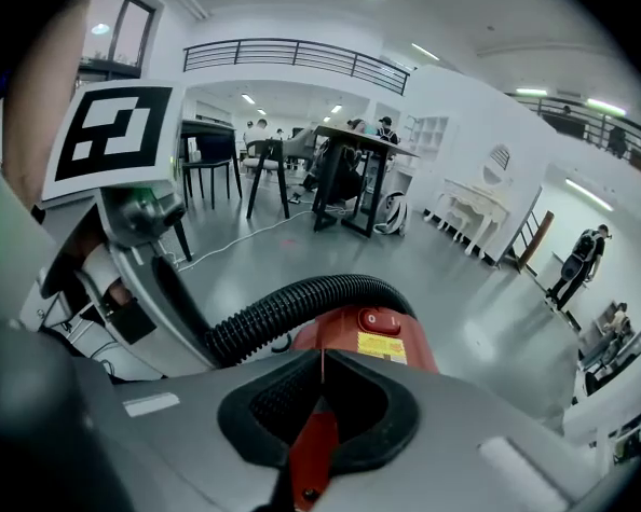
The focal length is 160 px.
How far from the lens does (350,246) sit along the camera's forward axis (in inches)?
48.40

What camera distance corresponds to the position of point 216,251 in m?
0.900

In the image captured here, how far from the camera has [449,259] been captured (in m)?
1.453

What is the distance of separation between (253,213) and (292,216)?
0.363 meters

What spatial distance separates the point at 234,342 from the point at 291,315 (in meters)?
0.052

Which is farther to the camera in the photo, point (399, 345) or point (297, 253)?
point (297, 253)

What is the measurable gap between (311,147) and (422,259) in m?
2.926

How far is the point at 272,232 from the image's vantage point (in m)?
1.195

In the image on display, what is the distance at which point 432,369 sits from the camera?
0.491ft

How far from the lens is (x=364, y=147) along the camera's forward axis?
1127 millimetres

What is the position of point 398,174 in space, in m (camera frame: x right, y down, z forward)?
(1.575, -1.687, 2.971)

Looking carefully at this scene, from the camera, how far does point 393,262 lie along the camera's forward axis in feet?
3.824

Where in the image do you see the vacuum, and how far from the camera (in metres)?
(372, 332), 0.186 metres

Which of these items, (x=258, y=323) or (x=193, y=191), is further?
(x=193, y=191)

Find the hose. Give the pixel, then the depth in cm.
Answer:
(292,300), 14.1 cm

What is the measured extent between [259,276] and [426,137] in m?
3.896

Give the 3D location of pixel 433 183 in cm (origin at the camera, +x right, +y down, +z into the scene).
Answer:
(207.7, -137.2, 256.3)

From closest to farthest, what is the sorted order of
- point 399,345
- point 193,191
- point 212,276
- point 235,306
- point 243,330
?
point 243,330 < point 399,345 < point 235,306 < point 212,276 < point 193,191

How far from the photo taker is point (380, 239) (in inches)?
56.78
